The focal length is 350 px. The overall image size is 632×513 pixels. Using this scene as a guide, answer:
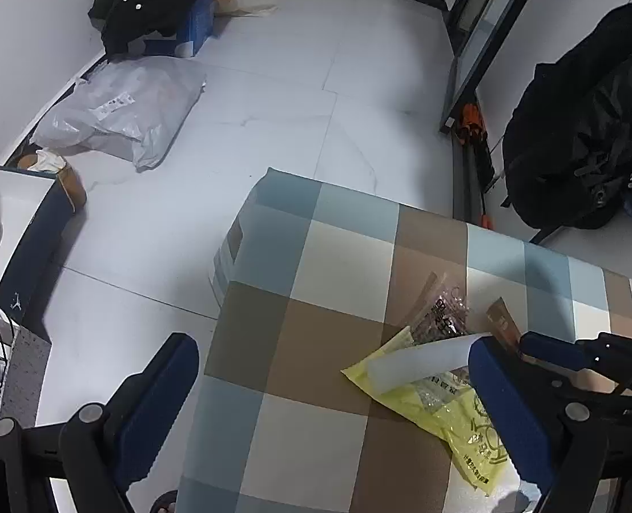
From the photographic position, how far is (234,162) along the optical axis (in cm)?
79.7

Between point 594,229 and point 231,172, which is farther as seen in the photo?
point 231,172

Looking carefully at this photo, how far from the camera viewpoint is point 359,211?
0.260 metres

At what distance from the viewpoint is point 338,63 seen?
1.106 meters

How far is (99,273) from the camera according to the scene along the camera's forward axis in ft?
1.984

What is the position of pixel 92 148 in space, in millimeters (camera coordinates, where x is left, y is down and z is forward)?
(555, -259, 713)

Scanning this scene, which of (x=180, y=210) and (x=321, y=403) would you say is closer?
(x=321, y=403)

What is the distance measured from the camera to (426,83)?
1.163 m

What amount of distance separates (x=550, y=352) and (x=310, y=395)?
0.170 m

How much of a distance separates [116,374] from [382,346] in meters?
0.530

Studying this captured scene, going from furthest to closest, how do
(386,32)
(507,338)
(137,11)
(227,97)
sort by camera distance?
(386,32) → (227,97) → (137,11) → (507,338)

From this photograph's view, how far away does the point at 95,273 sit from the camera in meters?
0.603

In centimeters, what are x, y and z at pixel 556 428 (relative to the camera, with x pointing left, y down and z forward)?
(-5.4, 4.0, 5.9)

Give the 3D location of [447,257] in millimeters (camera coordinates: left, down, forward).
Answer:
(-100, 1, 256)

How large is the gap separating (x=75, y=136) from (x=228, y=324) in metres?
0.726

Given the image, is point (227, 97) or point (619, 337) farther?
point (227, 97)

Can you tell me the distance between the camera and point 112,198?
0.685 metres

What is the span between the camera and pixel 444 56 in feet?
4.422

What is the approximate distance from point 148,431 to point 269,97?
1.002m

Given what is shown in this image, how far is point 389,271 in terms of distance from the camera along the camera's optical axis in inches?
9.48

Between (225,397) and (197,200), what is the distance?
0.615 meters

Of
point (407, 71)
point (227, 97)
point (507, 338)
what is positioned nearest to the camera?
point (507, 338)

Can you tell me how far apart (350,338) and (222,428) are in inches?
3.70
